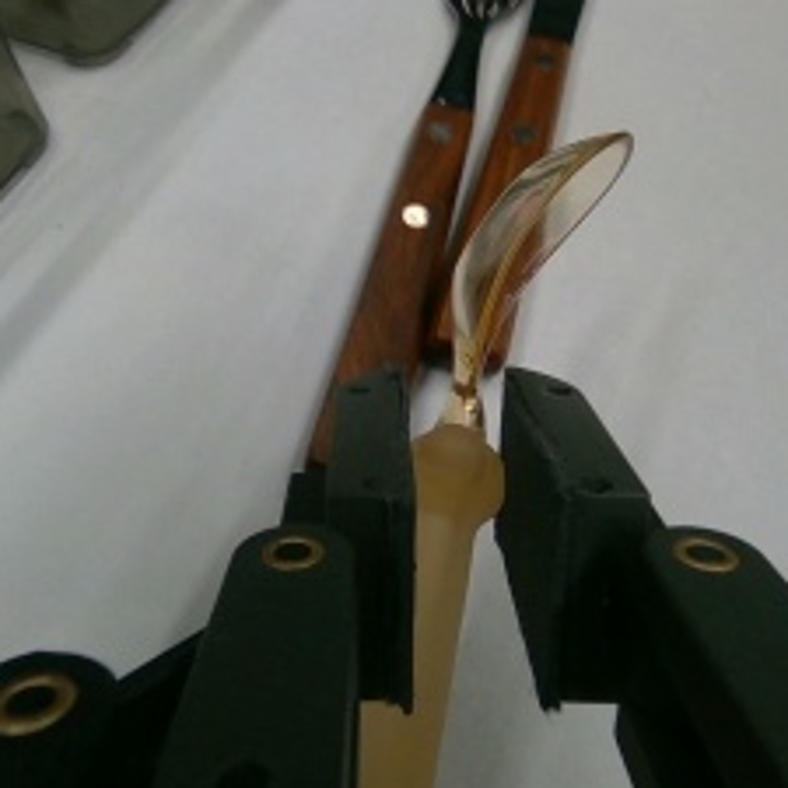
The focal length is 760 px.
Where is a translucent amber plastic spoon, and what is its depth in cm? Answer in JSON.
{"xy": [548, 201], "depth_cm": 11.5}
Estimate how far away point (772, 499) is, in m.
0.144
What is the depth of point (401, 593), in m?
0.079
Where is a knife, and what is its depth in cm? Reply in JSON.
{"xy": [523, 141], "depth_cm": 18.0}
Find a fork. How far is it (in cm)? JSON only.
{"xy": [415, 243], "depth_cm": 16.5}
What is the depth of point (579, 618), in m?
0.078
